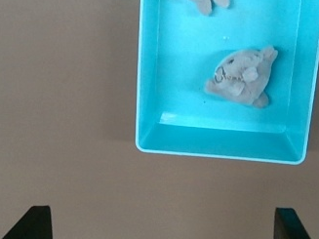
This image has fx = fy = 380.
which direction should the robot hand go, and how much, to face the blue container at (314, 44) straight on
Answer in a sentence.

Move 18.3 cm to the right and 8.9 cm up to align with the blue container at (314, 44).

